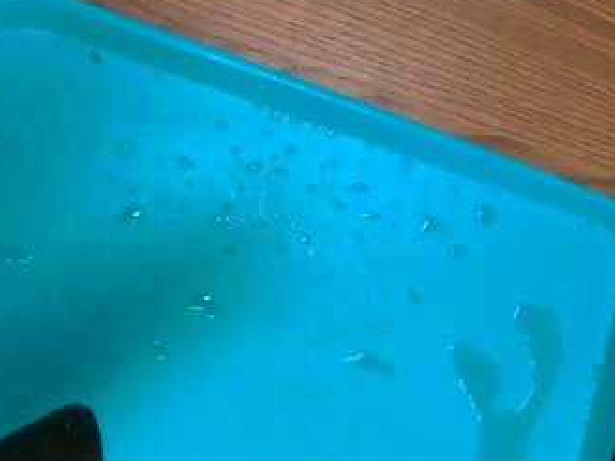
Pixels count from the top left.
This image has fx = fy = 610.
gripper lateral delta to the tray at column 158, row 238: 11 centimetres to the left
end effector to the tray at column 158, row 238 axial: 18 centimetres
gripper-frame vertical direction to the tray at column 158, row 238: down
